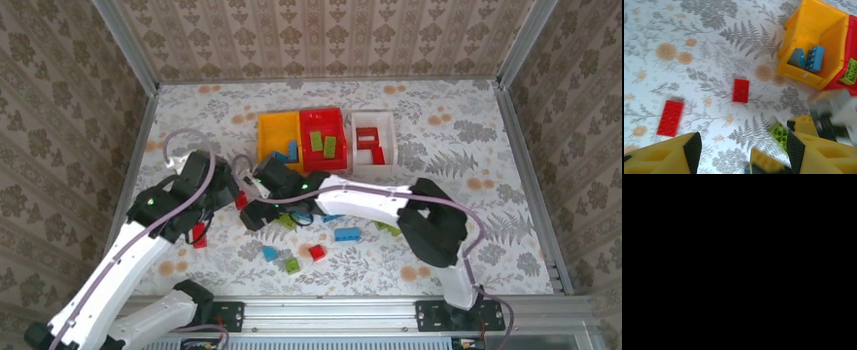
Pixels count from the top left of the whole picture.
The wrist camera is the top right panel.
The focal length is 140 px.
Seen from the camera, the yellow bin at (795, 72) lies at a depth of 31 centimeters.
I need to move sideways to line up with the yellow bin at (795, 72), and the move is 11 centimeters right.
